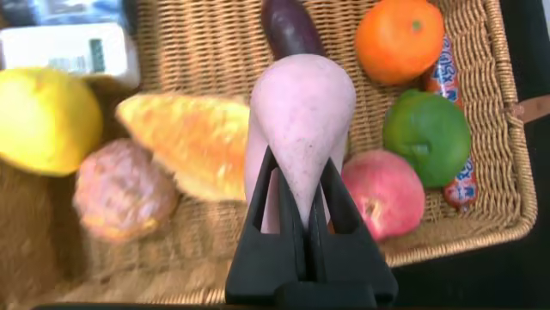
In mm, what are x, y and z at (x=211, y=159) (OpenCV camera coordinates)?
(-44, 1, 199)

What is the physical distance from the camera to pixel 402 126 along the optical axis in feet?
0.750

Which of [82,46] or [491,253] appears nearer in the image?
[82,46]

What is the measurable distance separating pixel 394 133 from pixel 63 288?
294mm

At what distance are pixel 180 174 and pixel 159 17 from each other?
0.152 m

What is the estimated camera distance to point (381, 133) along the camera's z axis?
272mm

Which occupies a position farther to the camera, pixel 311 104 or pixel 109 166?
pixel 109 166

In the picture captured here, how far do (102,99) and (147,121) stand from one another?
3.31 inches

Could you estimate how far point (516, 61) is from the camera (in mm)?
294

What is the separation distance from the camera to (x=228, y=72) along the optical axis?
257 mm

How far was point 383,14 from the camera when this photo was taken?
22.8 centimetres

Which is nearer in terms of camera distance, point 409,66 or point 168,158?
point 168,158

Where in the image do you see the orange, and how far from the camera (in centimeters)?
(400, 39), 22.5 centimeters

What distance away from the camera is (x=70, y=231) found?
0.746 ft

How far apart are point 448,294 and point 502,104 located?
0.624ft

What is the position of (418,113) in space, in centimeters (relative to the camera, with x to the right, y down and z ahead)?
(11.7, -3.6, 22.2)

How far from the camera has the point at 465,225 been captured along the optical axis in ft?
0.798

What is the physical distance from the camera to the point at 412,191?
200mm
